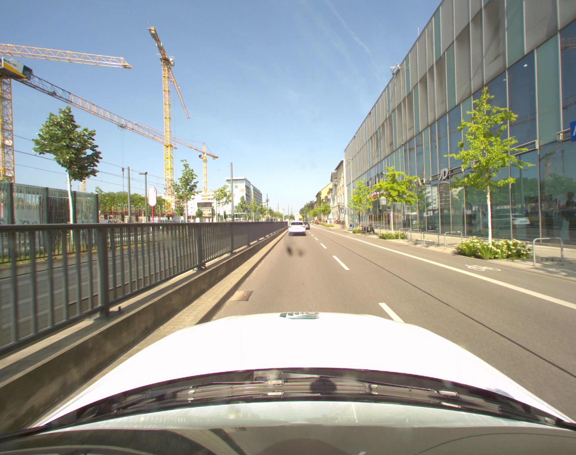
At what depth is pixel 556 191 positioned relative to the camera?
2809cm

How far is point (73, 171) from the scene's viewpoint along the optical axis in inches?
397

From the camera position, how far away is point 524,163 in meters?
8.14

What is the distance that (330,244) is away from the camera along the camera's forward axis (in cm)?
1554

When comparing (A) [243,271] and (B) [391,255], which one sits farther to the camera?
(B) [391,255]

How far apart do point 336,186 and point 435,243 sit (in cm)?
5605

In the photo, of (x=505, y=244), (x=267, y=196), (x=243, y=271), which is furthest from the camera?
(x=267, y=196)

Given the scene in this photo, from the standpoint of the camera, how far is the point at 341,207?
60.6 m

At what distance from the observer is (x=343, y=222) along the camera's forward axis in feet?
195

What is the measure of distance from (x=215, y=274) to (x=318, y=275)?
2.70 metres

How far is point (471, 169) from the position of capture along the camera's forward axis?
8.79 metres

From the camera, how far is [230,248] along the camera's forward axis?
24.7 feet

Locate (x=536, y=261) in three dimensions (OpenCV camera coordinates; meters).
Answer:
(8.33, 1.11, 7.82)

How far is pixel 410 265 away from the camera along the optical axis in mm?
7856

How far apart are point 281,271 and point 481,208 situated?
2009cm

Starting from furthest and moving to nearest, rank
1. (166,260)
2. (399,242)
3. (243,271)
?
(399,242), (243,271), (166,260)

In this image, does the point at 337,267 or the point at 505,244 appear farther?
the point at 505,244

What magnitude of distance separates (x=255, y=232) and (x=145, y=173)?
10472mm

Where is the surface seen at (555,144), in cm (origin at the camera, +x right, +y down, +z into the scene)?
(1162, -357, 999)

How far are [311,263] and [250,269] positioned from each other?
2421 mm

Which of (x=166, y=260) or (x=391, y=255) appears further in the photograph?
(x=391, y=255)

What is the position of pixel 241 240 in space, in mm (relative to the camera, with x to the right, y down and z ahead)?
(-1691, 482, 8857)

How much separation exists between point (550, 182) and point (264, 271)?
39.3 meters
